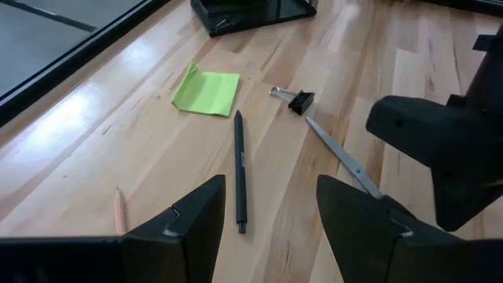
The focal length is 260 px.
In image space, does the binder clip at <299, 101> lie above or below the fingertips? above
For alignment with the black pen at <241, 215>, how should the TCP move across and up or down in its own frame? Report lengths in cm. 2.1 centimetres left, then 8.7 centimetres down
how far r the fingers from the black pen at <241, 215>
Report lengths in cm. 13.5 centimetres
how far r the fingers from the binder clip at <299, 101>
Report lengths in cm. 22.8 centimetres
